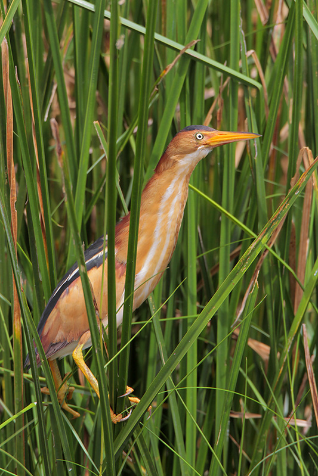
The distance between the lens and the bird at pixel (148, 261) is 580 mm.
